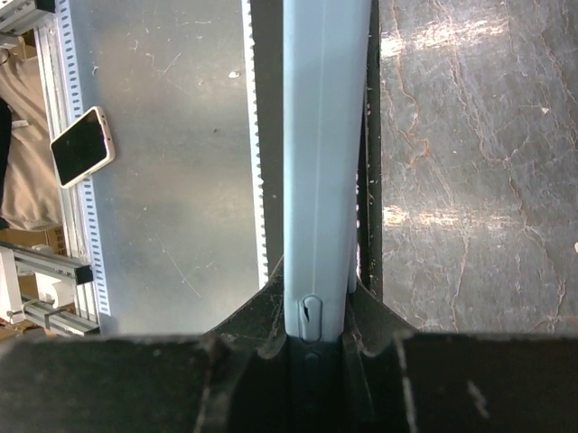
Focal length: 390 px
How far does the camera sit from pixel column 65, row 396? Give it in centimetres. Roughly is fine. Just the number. 3
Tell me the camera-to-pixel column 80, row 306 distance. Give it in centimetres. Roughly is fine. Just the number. 73
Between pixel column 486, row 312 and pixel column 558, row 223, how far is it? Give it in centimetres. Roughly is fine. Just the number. 9
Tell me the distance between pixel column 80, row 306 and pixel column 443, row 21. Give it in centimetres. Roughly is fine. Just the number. 73
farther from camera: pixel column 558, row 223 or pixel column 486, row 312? pixel column 486, row 312
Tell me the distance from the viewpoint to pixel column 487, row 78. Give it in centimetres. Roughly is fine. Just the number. 27
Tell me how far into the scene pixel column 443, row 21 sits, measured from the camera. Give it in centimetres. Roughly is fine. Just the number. 29
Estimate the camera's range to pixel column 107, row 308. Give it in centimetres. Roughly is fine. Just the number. 68
